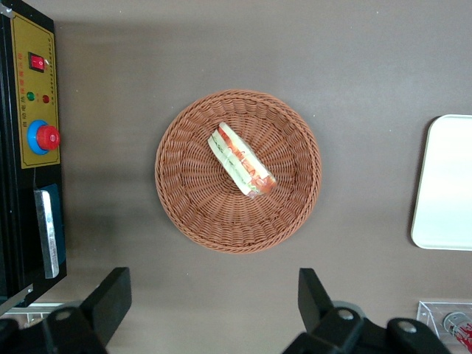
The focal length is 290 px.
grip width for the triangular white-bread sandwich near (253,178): 5.2cm.
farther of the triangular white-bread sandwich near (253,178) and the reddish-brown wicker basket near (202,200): The reddish-brown wicker basket.
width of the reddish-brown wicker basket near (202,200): 29.3cm.
